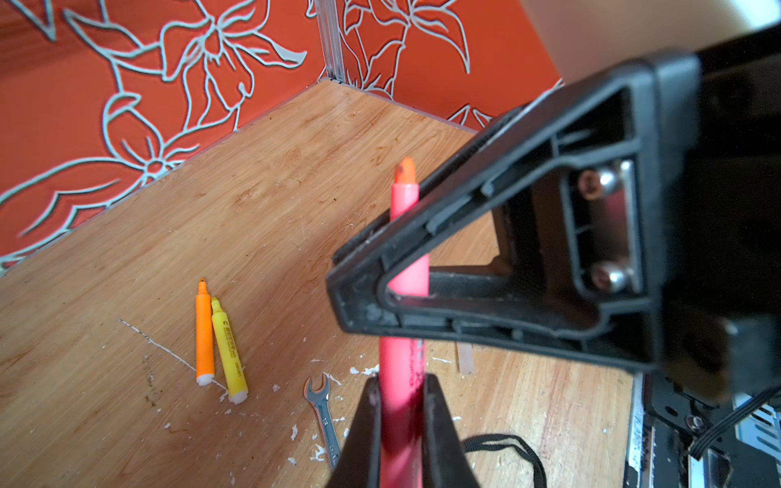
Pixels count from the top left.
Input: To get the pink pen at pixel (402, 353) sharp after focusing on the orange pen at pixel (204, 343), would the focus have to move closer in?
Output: yes
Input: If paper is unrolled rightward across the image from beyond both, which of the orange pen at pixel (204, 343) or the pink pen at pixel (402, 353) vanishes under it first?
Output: the orange pen
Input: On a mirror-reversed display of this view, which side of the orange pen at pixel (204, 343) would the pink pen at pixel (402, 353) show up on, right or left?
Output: left
